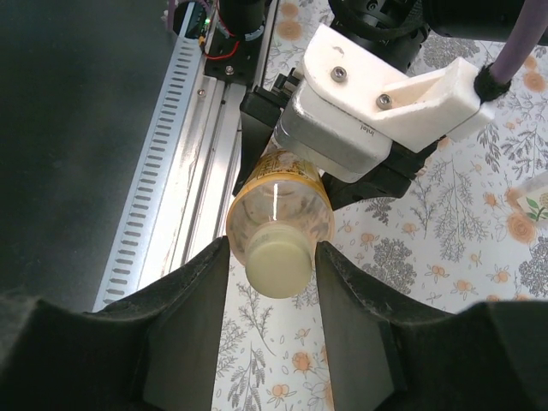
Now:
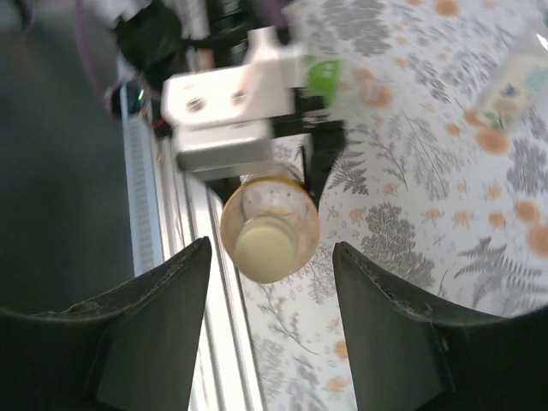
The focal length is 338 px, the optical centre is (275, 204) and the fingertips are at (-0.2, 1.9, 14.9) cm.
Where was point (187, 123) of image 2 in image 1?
[322, 89]
